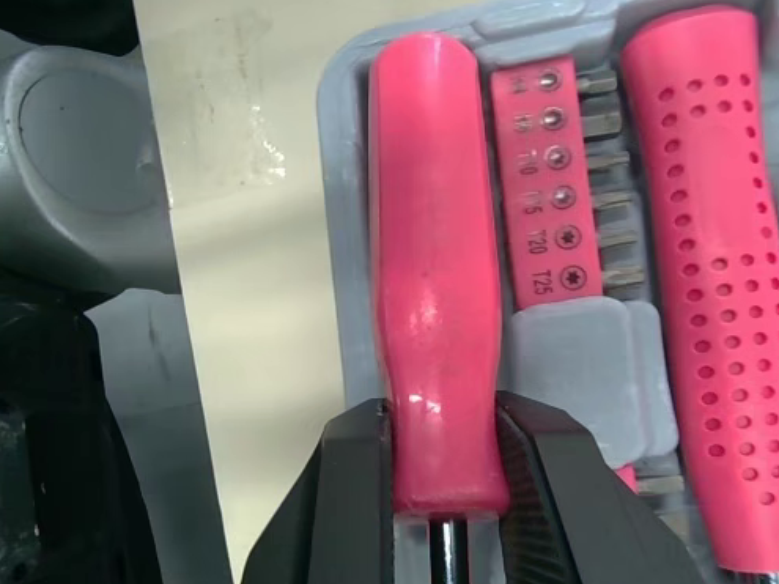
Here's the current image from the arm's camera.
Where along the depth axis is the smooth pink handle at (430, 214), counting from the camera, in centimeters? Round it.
Roughly 10cm.
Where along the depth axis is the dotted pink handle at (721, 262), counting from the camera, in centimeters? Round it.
Roughly 11cm.
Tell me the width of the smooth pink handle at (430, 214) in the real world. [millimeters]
Roughly 21mm.
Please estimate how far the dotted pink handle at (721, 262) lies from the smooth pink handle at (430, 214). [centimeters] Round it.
Roughly 5cm.
